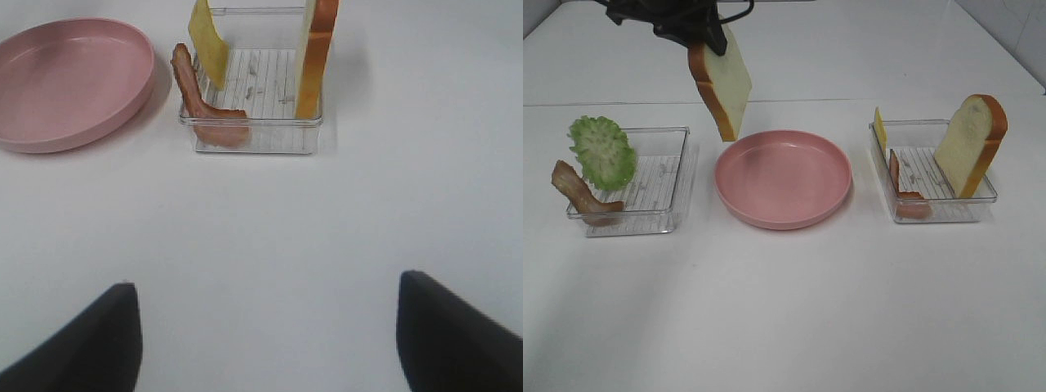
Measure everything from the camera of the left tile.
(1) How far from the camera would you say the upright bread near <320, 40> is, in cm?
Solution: 41.9 cm.
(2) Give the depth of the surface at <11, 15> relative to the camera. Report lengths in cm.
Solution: 65.4 cm.
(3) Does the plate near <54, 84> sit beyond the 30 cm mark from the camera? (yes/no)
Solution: Yes.
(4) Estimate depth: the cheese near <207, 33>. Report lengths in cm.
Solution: 51.7 cm.
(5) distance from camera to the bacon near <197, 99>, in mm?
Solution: 460 mm.
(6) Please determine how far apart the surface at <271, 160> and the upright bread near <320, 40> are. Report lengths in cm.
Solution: 12.0 cm.
